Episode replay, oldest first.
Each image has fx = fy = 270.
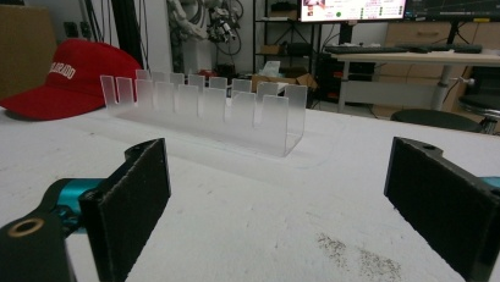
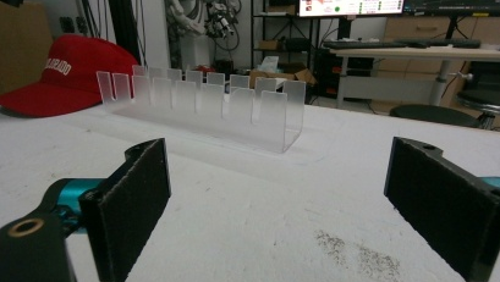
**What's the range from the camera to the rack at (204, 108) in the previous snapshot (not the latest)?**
32 centimetres

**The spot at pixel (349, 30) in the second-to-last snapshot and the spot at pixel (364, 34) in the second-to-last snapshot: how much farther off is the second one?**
105 centimetres

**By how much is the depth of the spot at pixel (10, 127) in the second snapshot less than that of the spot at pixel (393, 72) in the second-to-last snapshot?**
190 centimetres

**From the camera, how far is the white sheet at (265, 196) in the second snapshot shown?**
22 centimetres

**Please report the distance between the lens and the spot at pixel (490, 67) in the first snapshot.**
175 centimetres

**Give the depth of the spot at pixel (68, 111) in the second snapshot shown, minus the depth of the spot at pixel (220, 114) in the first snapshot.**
11 centimetres

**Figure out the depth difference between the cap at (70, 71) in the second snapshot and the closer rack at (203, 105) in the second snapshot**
13 centimetres

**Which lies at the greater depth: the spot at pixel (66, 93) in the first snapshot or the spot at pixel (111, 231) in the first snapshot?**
The spot at pixel (66, 93) in the first snapshot

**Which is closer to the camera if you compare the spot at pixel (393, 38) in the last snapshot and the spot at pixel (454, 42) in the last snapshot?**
The spot at pixel (454, 42) in the last snapshot

